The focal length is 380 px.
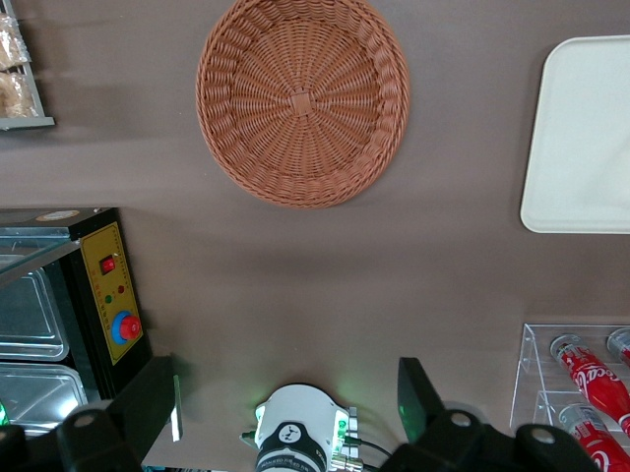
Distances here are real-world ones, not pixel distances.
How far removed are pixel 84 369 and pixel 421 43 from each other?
72.1 centimetres

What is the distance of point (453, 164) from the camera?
22.36 inches

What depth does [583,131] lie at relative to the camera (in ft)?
1.733

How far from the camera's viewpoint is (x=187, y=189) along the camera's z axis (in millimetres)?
637

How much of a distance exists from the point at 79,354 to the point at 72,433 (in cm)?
62.2

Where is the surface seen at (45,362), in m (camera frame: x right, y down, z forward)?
(-0.468, 0.209, 0.652)

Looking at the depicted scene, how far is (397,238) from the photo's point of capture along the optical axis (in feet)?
2.035

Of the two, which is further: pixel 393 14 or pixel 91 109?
pixel 91 109

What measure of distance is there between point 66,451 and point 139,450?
0.101ft

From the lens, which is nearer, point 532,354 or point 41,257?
point 41,257

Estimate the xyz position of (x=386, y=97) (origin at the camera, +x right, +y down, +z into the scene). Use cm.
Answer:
(9.5, -19.8, 52.5)

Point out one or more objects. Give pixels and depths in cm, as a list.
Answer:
- yellow panel [111,306]: 65.1 cm

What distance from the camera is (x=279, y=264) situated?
0.665 m

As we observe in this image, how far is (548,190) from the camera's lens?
22.10 inches

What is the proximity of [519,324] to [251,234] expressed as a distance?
0.481 m

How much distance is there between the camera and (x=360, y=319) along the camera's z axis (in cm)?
68.3

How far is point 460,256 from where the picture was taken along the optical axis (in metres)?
0.617

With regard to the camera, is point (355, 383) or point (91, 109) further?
point (355, 383)
